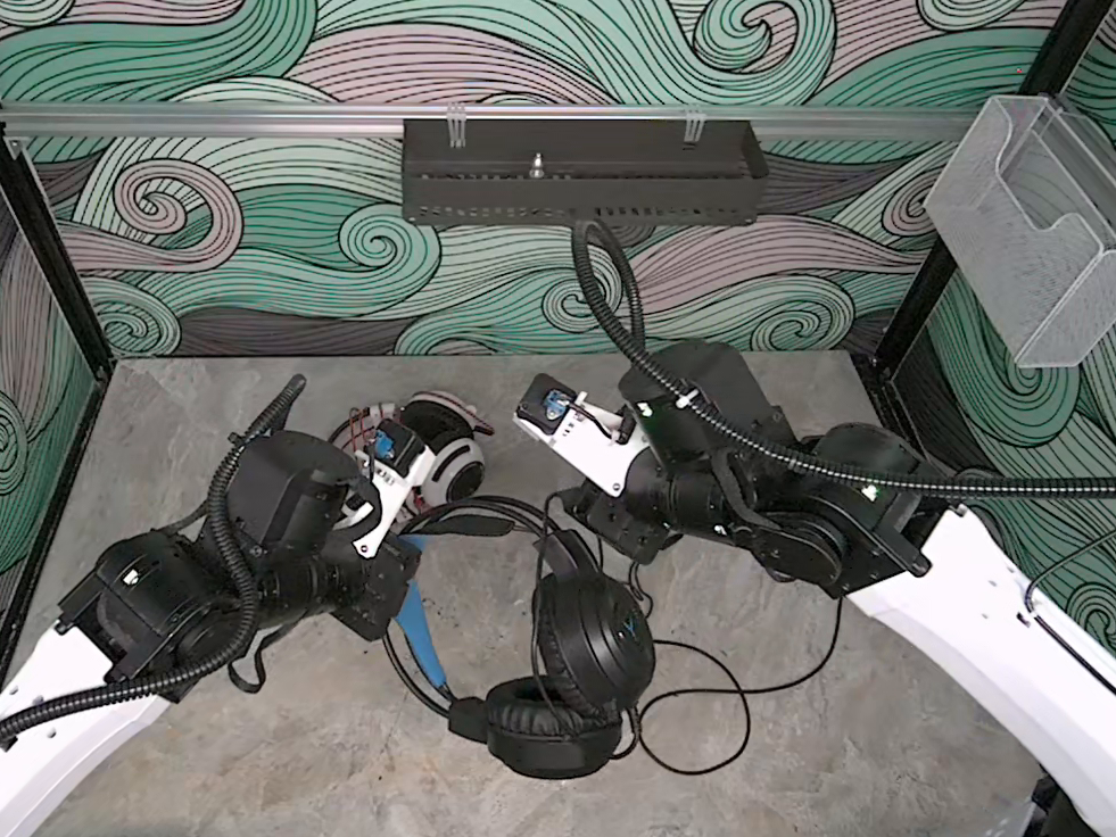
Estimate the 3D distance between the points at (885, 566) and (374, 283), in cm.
89.0
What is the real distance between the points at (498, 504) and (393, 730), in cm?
38.4
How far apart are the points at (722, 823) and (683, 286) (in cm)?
71.5
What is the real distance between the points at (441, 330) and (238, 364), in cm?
31.2
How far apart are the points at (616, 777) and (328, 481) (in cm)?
54.8
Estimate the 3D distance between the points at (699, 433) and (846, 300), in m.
0.901
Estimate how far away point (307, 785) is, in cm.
84.7
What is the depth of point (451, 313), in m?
1.223
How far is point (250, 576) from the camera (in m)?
0.475
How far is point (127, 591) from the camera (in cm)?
44.2
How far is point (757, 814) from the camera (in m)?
0.829
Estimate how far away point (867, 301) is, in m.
1.223
